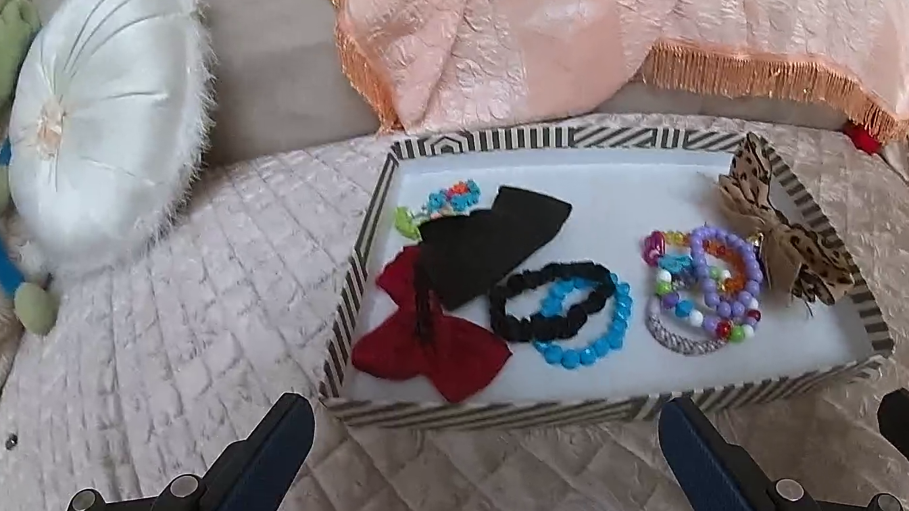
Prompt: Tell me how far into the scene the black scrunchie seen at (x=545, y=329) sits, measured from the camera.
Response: 0.223 m

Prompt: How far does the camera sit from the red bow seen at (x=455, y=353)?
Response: 0.217 m

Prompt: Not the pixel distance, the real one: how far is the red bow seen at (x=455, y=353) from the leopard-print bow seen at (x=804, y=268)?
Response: 0.214 m

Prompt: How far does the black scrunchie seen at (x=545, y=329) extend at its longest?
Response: 0.069 m

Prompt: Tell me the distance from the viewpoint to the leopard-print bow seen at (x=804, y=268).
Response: 0.197 m

